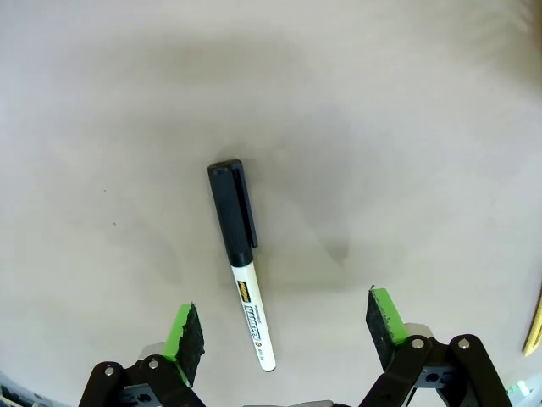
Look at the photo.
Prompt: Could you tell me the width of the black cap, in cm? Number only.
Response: 1.5

